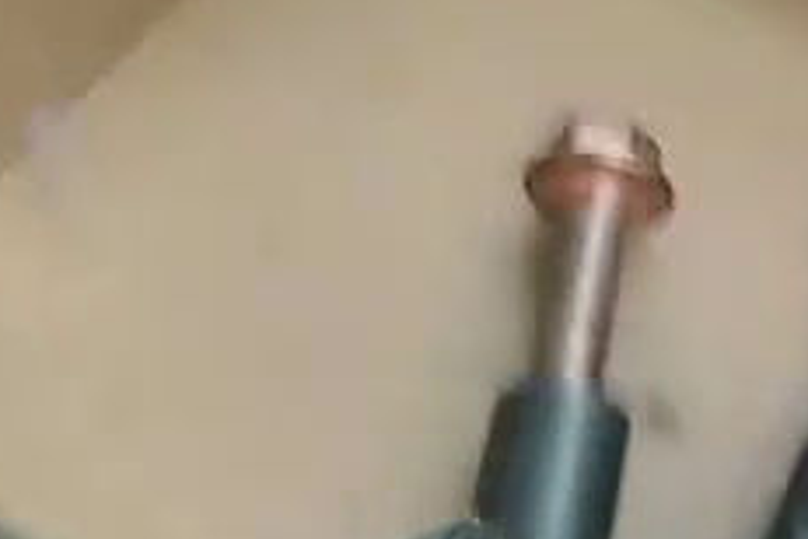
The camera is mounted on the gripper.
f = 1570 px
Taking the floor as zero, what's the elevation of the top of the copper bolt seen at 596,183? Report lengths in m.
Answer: 0.020
